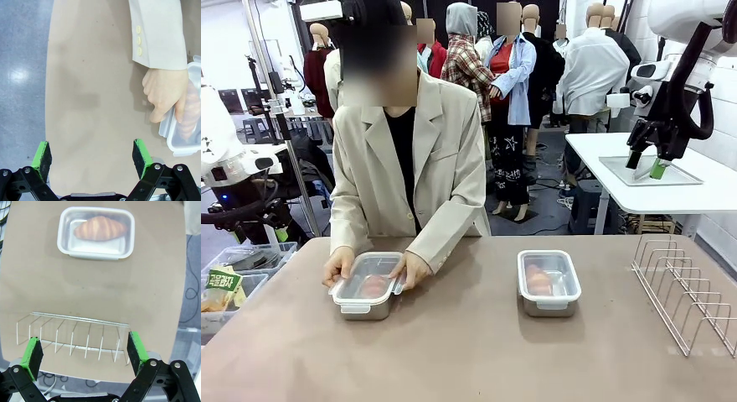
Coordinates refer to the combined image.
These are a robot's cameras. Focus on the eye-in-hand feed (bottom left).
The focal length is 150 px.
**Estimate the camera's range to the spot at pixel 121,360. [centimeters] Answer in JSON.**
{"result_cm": 45.4}

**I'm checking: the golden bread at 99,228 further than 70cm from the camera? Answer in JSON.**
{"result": false}

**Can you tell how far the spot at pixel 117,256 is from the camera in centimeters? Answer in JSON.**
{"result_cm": 36.0}

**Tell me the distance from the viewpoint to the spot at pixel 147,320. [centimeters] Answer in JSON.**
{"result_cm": 43.6}

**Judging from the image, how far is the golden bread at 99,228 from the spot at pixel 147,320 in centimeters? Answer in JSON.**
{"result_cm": 28.9}

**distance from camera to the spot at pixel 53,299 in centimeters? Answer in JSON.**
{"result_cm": 43.5}

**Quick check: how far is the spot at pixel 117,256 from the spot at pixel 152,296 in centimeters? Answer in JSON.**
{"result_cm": 15.8}

